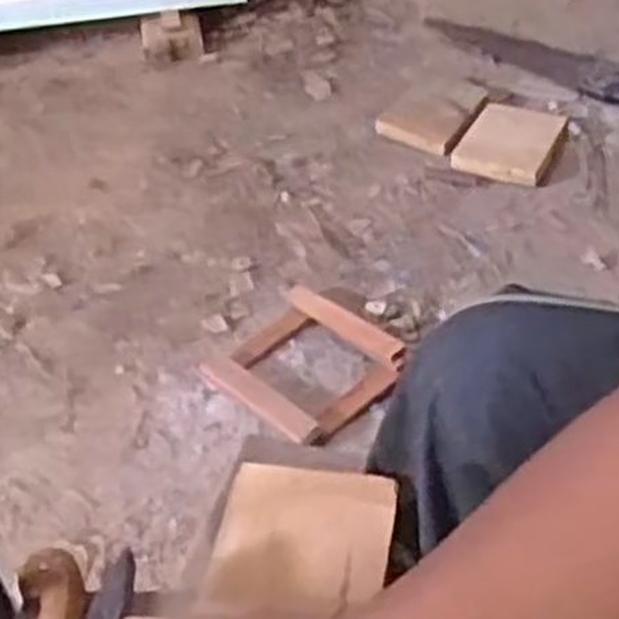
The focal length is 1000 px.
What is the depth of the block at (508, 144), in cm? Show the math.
Edges: (463, 135), (553, 155)
Physical size ≈ 16.7 cm
Size in the image = √((553 − 463)² + (155 − 135)²) = 92 px
Depth = focal length × physical size ÷ size in the image = 1000 × 16.7 ÷ 92 = 181.5 cm
